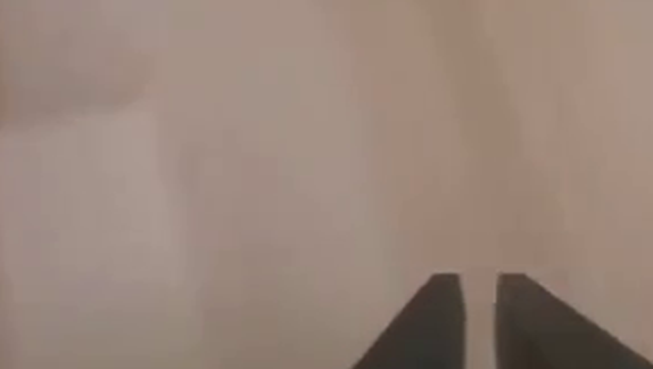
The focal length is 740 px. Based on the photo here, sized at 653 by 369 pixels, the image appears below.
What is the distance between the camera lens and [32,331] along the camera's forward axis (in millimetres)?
171

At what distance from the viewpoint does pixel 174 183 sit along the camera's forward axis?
0.182 metres

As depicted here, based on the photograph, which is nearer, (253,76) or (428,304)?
(428,304)

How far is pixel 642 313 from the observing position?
0.190 meters

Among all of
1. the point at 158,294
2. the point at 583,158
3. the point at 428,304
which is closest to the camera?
the point at 428,304

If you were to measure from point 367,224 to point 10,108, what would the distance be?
8.8 centimetres

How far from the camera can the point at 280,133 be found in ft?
0.615

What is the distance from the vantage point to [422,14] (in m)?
0.199

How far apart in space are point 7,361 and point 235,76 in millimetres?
82

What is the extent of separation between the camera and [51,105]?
0.182 meters

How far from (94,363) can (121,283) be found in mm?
18

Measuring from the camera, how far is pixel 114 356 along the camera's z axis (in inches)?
6.77

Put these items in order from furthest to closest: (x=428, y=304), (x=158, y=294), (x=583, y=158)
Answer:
(x=583, y=158), (x=158, y=294), (x=428, y=304)

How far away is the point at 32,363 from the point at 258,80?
0.270 feet

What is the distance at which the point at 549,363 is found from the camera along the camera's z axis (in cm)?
7.5

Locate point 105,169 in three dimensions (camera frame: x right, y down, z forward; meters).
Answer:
(-0.051, -0.004, 0.180)

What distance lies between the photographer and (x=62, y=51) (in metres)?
0.185

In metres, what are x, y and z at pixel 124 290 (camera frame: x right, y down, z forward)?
(-0.045, 0.024, 0.175)

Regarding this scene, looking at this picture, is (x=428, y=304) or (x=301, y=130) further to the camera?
(x=301, y=130)

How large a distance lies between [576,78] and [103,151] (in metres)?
0.126

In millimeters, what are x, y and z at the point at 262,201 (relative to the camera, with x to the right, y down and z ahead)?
(-15, 4, 183)
